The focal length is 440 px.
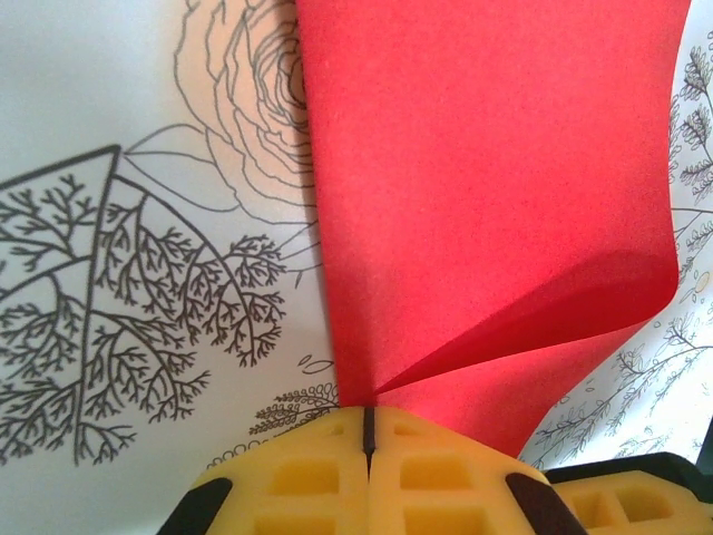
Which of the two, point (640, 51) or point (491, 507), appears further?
point (640, 51)

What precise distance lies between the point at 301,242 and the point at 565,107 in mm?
69

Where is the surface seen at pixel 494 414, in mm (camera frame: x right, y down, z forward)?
(38, 42, 123)

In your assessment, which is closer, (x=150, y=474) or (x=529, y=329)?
(x=150, y=474)

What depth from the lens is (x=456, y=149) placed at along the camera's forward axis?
86mm

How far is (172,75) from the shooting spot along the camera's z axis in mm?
54

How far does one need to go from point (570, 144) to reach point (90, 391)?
0.109 meters

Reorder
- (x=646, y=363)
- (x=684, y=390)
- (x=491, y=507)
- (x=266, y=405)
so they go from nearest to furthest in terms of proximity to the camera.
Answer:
(x=491, y=507), (x=266, y=405), (x=646, y=363), (x=684, y=390)

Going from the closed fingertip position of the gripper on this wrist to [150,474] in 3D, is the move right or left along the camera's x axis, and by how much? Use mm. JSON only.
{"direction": "left", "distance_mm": 37}

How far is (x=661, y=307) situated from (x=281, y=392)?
0.136 metres

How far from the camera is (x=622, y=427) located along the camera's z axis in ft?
0.579

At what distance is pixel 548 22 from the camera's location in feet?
0.274

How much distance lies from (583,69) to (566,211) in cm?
3.4

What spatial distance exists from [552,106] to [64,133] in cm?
9.1

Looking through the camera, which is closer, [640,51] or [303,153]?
[303,153]

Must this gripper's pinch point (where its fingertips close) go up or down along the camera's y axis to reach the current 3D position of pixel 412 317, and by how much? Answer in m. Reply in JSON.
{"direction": "up", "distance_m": 0.024}

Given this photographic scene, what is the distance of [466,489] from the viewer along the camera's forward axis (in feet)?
0.197

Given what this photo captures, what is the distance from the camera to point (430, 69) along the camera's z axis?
0.247ft

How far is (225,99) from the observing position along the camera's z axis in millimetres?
58

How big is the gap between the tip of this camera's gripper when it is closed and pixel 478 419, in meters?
0.041

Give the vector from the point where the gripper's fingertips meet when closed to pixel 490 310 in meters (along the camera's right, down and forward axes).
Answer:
(0.031, -0.024, 0.016)

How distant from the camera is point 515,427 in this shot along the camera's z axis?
0.131m

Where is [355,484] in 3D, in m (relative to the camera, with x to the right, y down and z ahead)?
(-0.001, 0.030, 0.061)

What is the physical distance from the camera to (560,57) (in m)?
0.089

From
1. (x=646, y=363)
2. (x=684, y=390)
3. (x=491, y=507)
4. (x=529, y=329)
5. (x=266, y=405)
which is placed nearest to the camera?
(x=491, y=507)

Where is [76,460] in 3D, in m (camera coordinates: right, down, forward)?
(-0.043, 0.029, 0.065)

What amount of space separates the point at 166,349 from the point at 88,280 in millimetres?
15
